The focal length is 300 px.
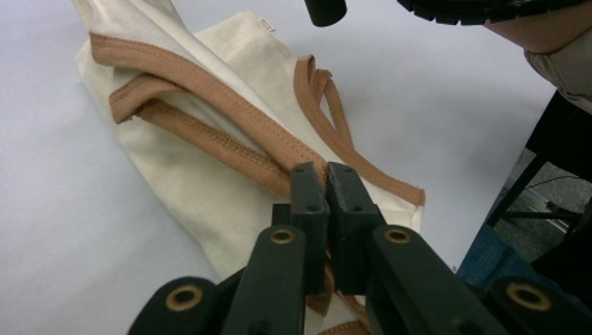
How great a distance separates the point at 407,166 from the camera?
0.739 ft

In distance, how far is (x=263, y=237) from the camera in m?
0.07

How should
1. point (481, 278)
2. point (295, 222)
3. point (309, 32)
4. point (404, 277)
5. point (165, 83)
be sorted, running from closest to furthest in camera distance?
point (404, 277), point (295, 222), point (165, 83), point (481, 278), point (309, 32)

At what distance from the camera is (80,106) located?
19.5cm

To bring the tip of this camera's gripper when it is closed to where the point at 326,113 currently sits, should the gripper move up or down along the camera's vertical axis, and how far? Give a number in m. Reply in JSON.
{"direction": "up", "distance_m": 0.048}

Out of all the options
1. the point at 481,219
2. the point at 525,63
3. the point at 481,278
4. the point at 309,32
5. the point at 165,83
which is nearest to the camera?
the point at 165,83

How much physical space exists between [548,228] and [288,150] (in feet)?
4.19

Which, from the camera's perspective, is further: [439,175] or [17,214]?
[439,175]

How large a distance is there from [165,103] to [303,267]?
10.5 centimetres

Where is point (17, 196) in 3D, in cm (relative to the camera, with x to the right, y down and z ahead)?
(-14.5, 1.5, 15.7)

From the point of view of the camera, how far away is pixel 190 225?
0.16 metres

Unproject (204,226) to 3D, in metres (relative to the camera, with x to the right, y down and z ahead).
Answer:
(-0.047, 0.031, 0.159)

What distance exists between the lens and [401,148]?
0.23 meters

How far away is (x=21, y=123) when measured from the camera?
7.09 inches

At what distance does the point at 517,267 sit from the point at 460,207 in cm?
11.5

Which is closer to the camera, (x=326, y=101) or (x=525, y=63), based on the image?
(x=326, y=101)

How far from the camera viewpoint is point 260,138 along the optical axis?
0.13 meters

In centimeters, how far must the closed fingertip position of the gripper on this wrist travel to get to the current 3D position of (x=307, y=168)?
1.0

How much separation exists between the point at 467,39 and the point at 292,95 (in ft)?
0.87

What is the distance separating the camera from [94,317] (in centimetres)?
13.5

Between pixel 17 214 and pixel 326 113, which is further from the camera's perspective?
pixel 326 113

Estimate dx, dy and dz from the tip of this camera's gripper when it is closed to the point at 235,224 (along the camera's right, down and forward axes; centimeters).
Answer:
(-4.1, 2.3, 4.6)

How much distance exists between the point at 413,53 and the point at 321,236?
0.30m

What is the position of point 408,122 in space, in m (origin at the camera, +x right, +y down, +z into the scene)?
(0.096, -0.038, 0.254)

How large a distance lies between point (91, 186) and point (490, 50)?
16.78 inches

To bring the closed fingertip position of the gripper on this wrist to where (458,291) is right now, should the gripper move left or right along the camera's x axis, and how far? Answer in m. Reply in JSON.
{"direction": "right", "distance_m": 0.019}

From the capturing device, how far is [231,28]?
0.833 ft
